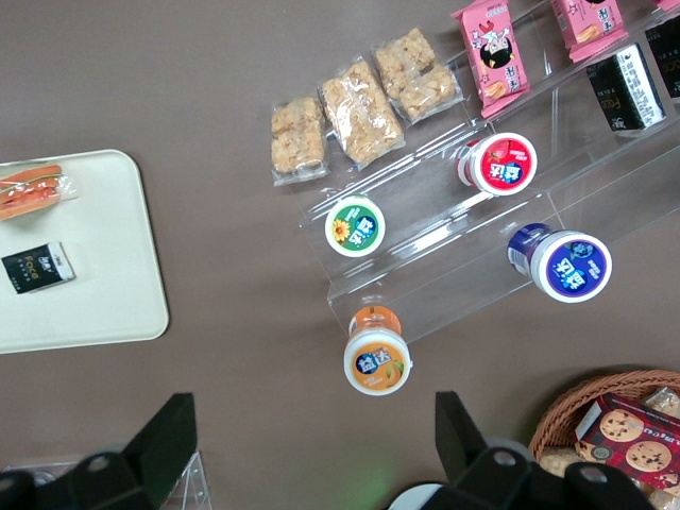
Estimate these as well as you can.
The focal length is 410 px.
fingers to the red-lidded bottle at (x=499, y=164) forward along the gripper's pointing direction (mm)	220
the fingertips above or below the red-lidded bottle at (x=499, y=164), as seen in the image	below
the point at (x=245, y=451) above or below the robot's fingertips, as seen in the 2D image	below
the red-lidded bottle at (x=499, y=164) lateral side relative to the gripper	right
